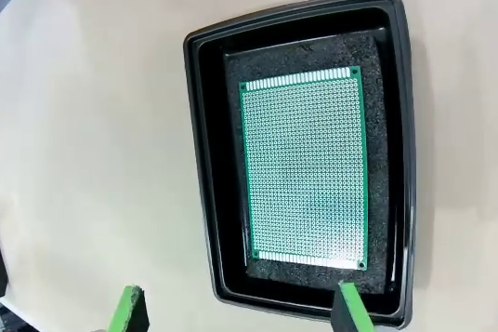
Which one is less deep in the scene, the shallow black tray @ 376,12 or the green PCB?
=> shallow black tray
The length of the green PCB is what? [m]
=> 0.120
